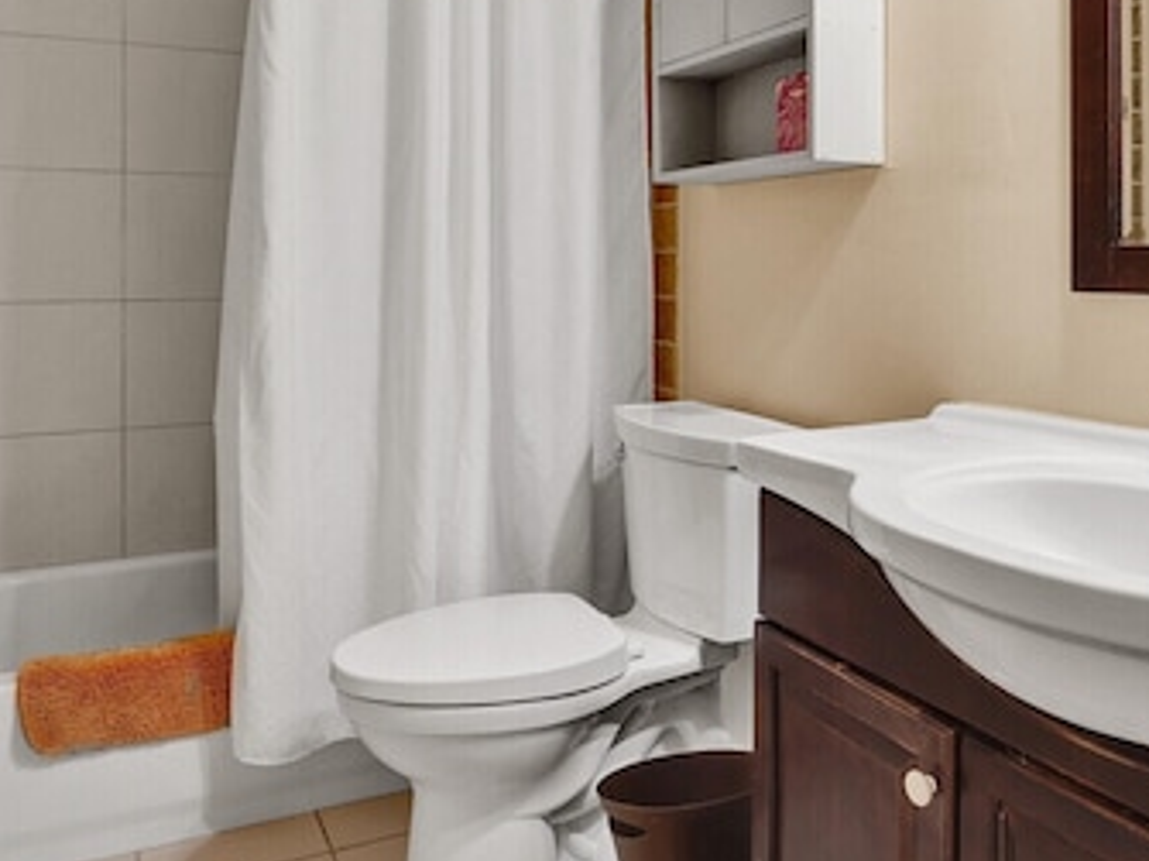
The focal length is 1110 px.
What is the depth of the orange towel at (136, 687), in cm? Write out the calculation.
Edge pixels: (15, 714), (231, 680)
Real size ≈ 39.1 cm
Apparent size = √((231 − 15)² + (714 − 680)²) = 219 px
Depth = focal length × real size / apparent size = 1110 × 39.1 / 219 = 198.2 cm
